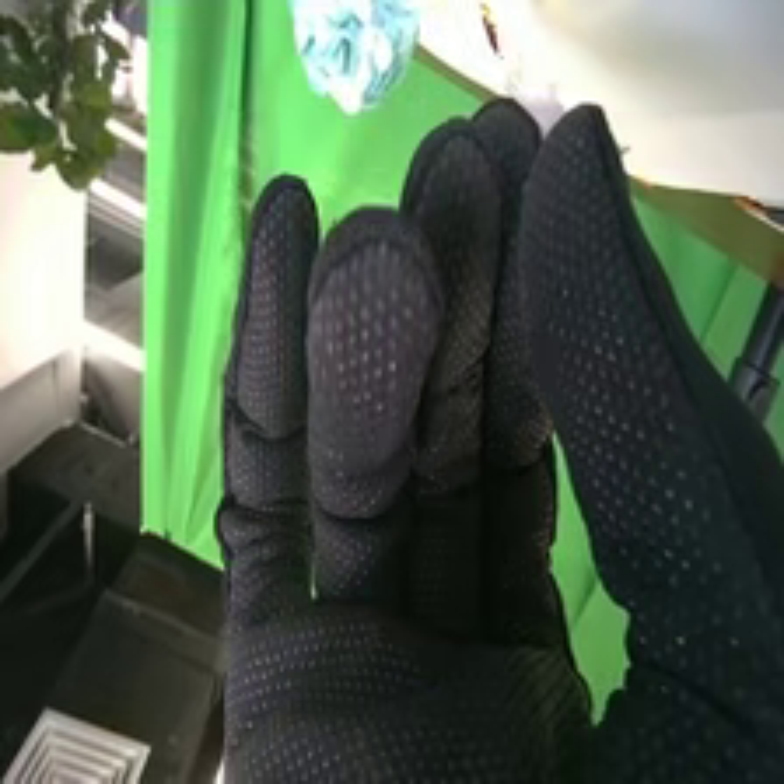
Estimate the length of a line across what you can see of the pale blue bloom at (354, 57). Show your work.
True size ≈ 3.7 cm
Edges: (302, 57), (407, 57)
Apparent size = 407 − 302 = 105 px
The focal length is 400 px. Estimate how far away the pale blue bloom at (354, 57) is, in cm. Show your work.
Distance from the camera = focal length × true size ÷ apparent size = 400 × 3.7 ÷ 105 = 14.1 cm
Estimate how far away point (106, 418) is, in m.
2.877
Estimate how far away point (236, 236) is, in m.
1.138
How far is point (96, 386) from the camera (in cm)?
292.3
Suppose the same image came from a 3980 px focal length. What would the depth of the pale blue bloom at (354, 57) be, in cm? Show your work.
Distance from the camera = focal length × true size ÷ apparent size = 3980 × 3.7 ÷ 105 = 140.2 cm
